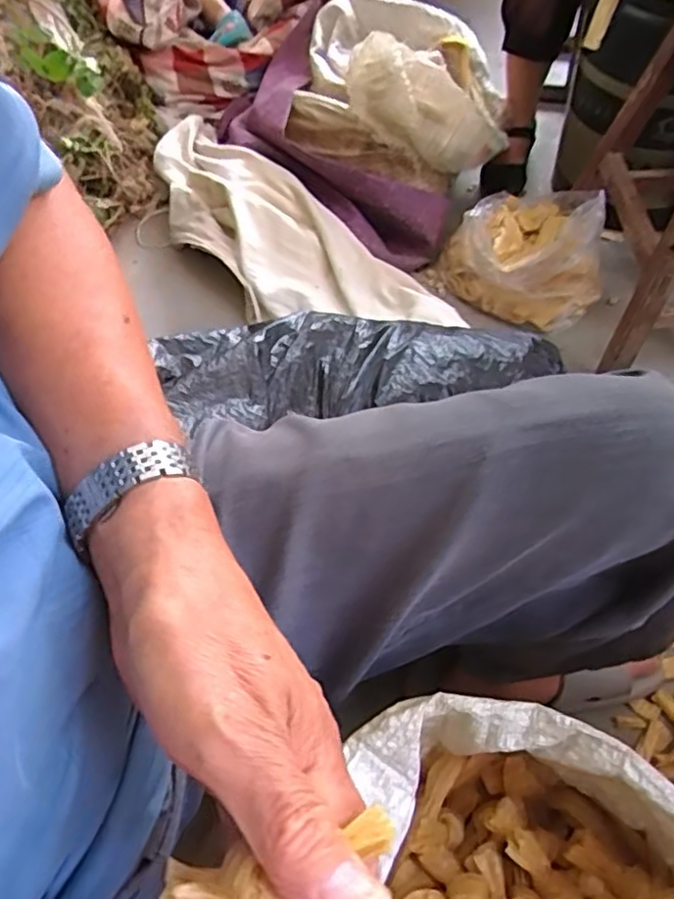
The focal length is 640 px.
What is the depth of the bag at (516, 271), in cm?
103.3
